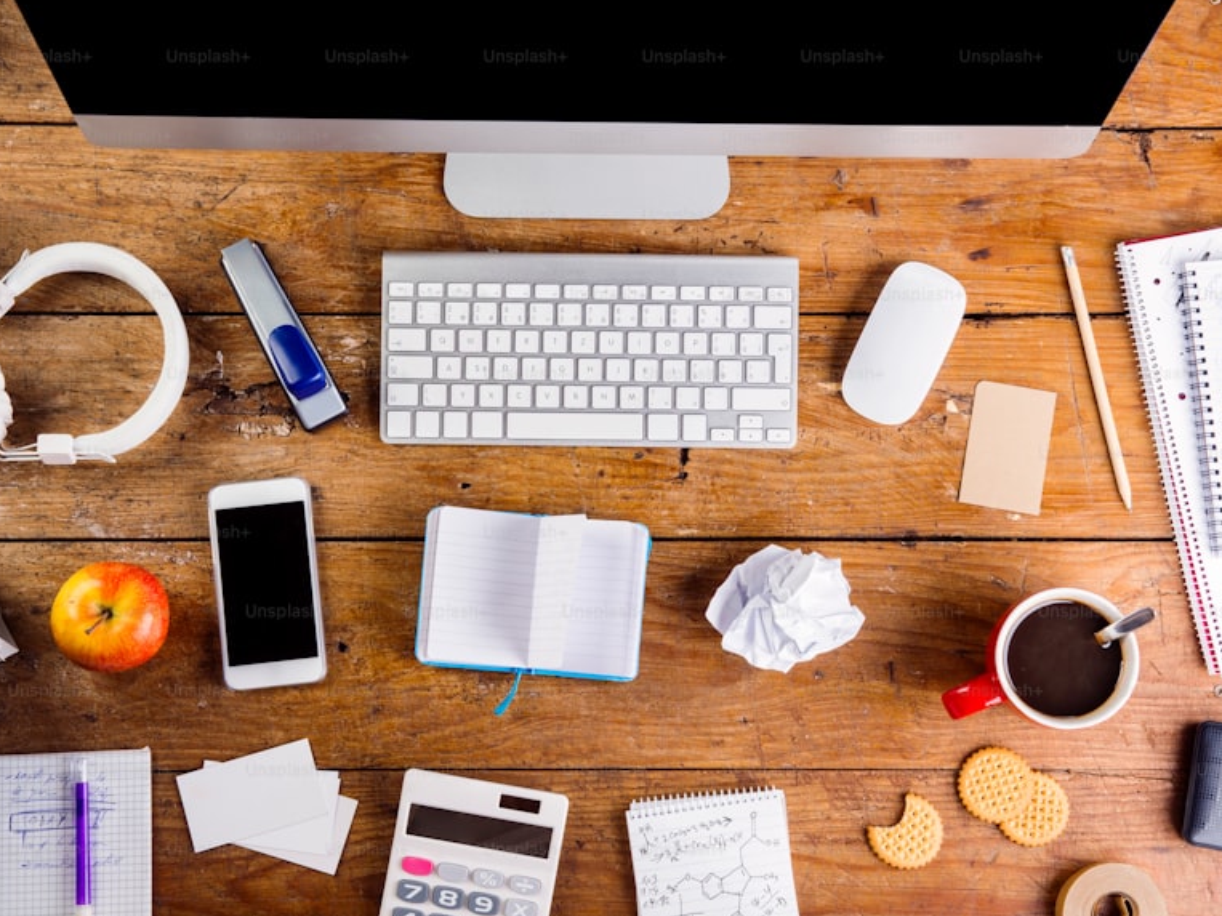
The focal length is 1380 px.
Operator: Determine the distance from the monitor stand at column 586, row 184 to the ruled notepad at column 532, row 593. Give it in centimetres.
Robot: It comes to 27.8 cm.
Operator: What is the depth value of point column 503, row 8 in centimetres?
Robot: Point column 503, row 8 sits about 80.1 cm away.
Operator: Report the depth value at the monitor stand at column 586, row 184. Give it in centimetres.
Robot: 94.1 cm, roughly.
